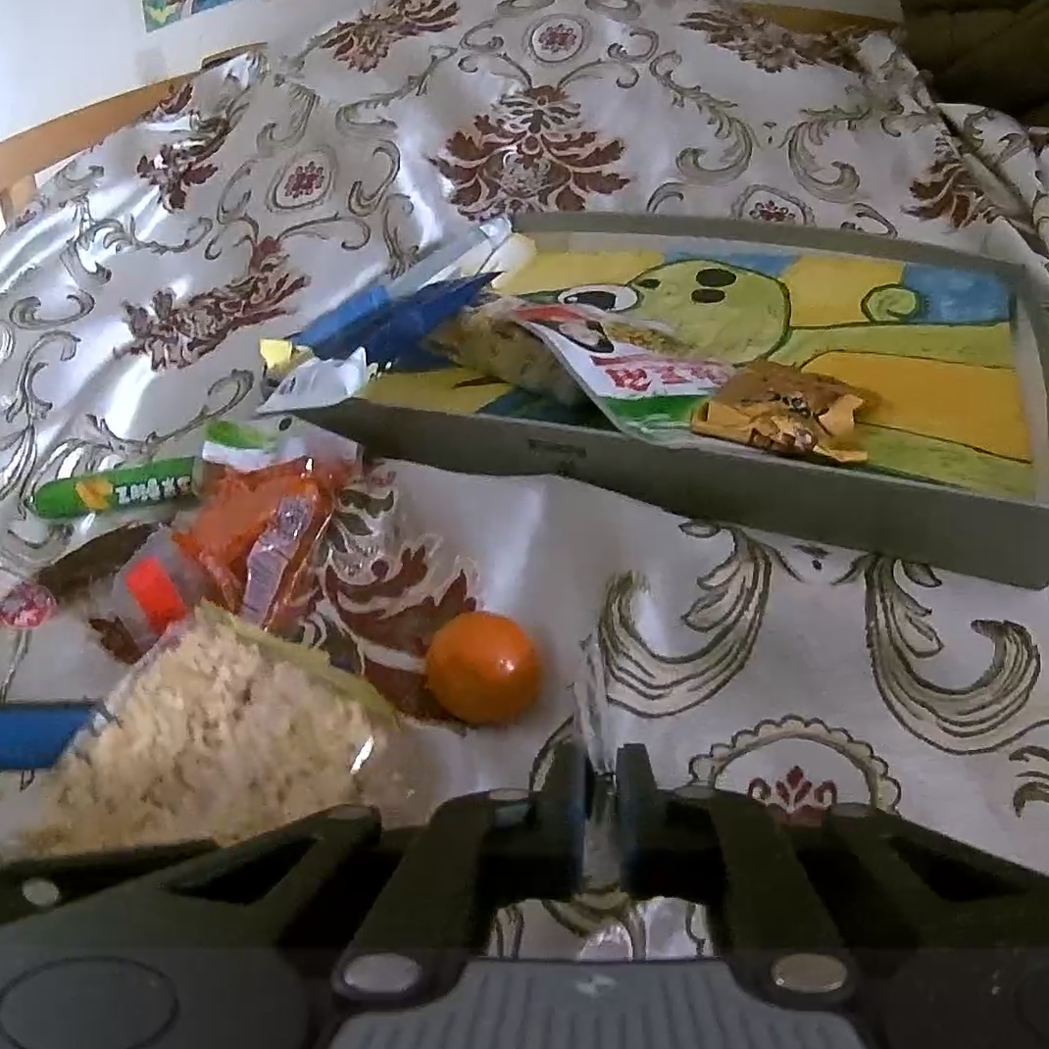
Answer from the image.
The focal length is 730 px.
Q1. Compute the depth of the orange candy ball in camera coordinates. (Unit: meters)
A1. 0.211 metres or so.

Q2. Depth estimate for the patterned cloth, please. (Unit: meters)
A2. About 0.206 metres.

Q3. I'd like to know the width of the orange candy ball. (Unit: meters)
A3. I'd put it at 0.037 metres.

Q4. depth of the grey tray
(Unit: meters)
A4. It's roughly 0.230 metres from the lens.

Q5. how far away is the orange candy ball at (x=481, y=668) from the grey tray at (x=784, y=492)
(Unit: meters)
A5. About 0.111 metres.

